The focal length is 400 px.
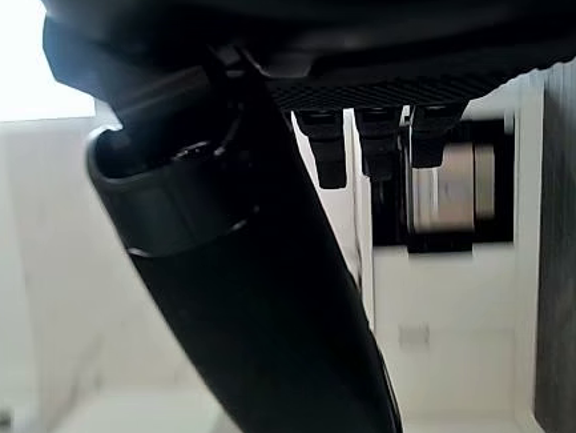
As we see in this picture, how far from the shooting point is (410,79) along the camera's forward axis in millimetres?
67

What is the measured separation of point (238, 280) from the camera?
0.216ft

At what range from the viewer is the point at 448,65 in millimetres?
58

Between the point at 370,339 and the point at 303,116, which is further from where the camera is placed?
the point at 303,116

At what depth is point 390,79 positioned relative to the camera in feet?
0.209

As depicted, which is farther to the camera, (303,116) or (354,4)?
(303,116)

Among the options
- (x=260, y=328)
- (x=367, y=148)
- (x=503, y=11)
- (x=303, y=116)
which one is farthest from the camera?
(x=367, y=148)

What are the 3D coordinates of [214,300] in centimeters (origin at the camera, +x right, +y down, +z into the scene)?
(-1.2, 1.4, 6.7)

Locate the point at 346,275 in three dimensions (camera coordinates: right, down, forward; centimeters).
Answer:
(1.1, 1.1, 7.7)

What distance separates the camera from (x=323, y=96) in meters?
0.080

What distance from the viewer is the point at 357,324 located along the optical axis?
0.077m

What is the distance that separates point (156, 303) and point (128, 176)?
0.022 m

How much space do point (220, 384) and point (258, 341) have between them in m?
0.012

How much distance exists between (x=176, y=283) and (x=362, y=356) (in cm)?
3.9

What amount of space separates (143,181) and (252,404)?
45mm

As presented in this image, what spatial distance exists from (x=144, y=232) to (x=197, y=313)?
0.016m

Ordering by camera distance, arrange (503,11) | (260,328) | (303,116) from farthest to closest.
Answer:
(303,116)
(260,328)
(503,11)

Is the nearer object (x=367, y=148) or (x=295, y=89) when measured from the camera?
(x=295, y=89)

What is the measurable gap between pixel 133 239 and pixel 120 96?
21mm

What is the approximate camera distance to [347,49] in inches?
2.19

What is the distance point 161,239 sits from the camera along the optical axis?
63mm

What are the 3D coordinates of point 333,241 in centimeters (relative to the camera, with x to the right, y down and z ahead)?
(0.9, 0.5, 7.6)

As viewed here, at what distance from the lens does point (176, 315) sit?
0.069 m
